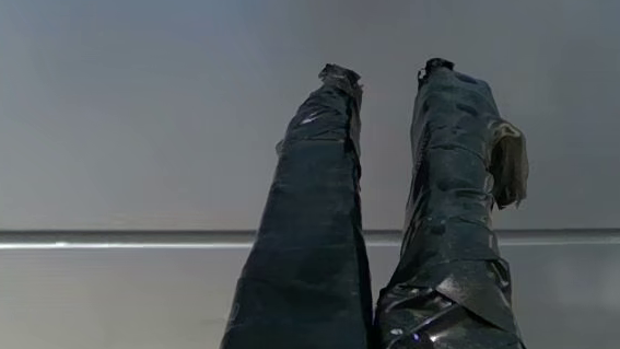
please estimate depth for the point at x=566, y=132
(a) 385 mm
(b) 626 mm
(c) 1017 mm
(a) 385 mm
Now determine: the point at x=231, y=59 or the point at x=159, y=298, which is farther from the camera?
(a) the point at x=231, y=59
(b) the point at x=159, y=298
(b) the point at x=159, y=298
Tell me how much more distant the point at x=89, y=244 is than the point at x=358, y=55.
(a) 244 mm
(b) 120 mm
(b) 120 mm
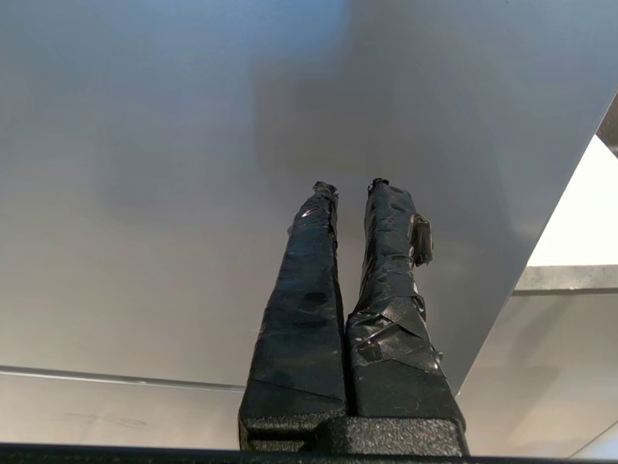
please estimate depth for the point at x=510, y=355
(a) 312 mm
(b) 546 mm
(b) 546 mm
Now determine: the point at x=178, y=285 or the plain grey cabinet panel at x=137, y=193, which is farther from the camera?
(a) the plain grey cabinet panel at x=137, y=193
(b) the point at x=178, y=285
(b) the point at x=178, y=285
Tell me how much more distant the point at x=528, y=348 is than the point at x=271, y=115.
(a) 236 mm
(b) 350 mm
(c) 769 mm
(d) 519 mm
(b) 350 mm
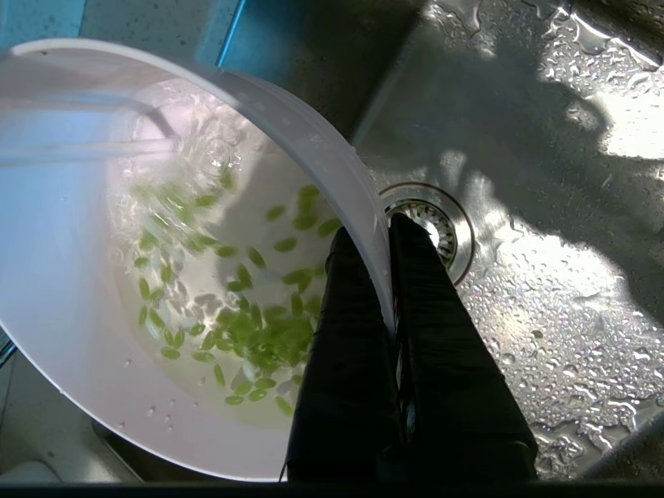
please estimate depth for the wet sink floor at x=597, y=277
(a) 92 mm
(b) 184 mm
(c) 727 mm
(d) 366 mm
(d) 366 mm
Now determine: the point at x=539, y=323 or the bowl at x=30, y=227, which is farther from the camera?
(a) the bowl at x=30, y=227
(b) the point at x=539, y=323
(b) the point at x=539, y=323
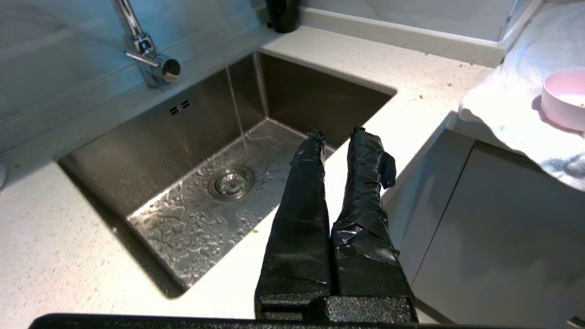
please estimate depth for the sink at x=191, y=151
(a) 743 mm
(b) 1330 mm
(a) 743 mm
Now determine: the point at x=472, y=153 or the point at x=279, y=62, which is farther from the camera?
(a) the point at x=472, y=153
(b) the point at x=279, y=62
(b) the point at x=279, y=62
